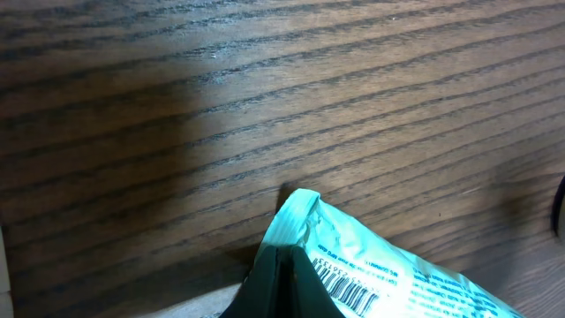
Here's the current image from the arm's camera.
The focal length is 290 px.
| closer one (point [338, 231], point [465, 99]) | Point [338, 231]. |
| distance from camera to point [189, 269] | 8.6 cm. |
| distance from camera to point [300, 120] | 9.0 cm. |
| depth to point [476, 299] | 10.4 cm. |
| point [338, 95] depth (from camera) | 9.4 cm. |
| d(point [465, 99], point [338, 95]) | 6.3 cm. |
| point [465, 264] depth estimate | 14.6 cm. |
